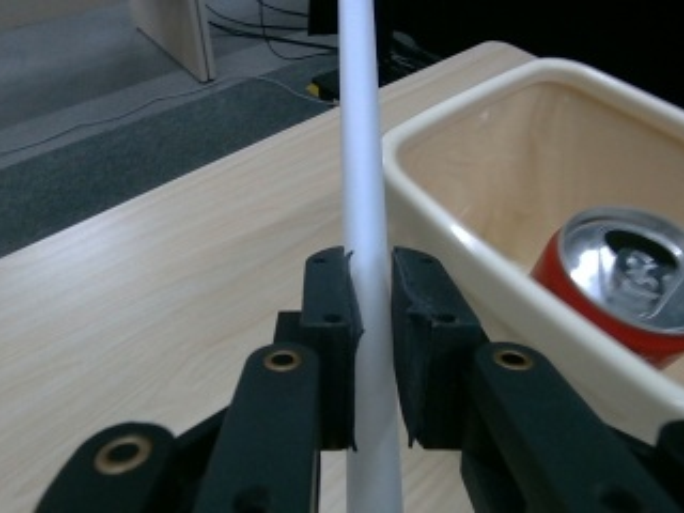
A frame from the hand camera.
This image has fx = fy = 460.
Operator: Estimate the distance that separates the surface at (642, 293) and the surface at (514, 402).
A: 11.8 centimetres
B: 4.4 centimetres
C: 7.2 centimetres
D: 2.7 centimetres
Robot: A
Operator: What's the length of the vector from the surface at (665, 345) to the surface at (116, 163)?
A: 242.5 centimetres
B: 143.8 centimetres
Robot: B
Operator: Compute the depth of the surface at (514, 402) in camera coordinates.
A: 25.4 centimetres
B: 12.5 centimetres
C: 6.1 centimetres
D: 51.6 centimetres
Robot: C
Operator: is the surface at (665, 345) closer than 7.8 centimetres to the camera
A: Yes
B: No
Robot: B
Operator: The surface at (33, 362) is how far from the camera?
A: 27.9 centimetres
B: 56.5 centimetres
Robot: A
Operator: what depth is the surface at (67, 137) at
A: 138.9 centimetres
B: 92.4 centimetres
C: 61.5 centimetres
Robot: A
